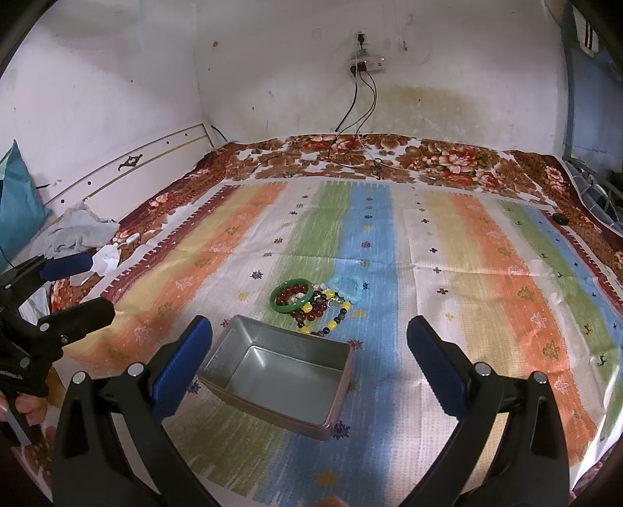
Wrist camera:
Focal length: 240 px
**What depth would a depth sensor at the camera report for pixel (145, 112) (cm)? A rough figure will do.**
82 cm or so.

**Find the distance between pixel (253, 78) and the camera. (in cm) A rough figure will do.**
Around 103 cm.

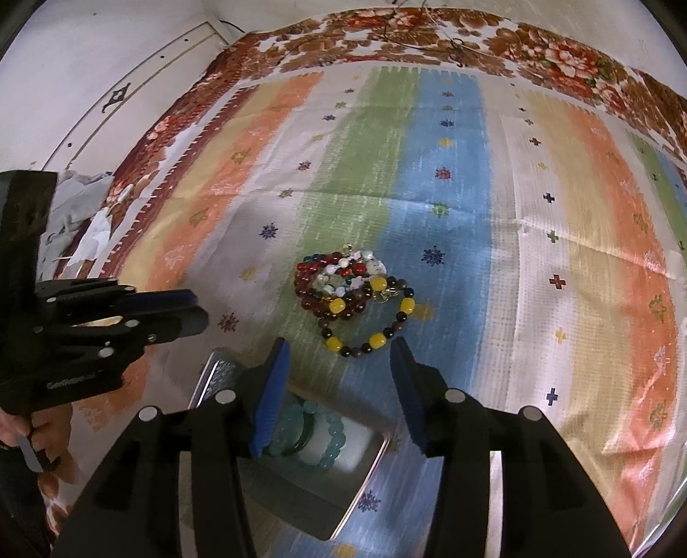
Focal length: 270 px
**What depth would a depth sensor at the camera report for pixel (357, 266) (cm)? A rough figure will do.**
27 cm or so.

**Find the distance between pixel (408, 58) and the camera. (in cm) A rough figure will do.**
Around 47 cm.

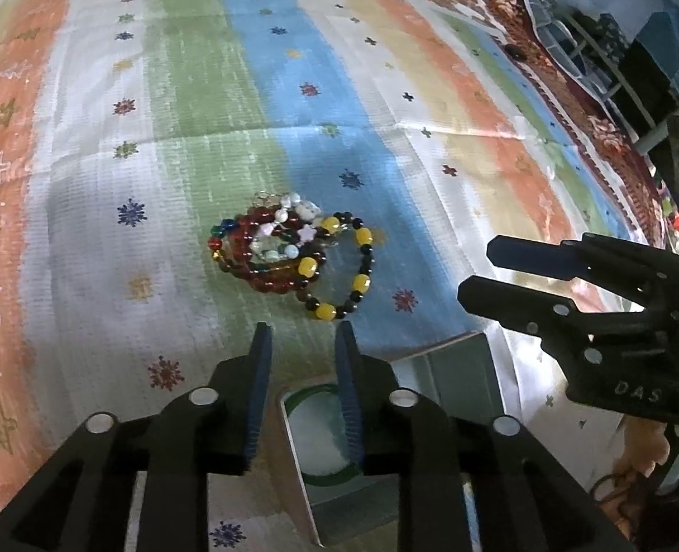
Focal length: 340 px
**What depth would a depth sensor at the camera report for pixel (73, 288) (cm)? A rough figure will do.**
18 cm or so.

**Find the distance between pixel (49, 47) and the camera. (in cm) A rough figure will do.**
Around 21 cm.

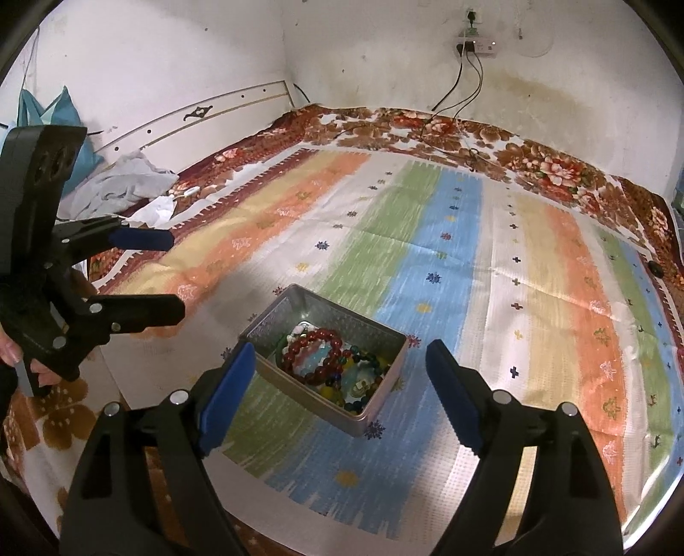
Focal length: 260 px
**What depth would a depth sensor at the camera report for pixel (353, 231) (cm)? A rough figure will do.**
47 cm or so.

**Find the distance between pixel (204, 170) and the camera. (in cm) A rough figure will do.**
Around 76 cm.

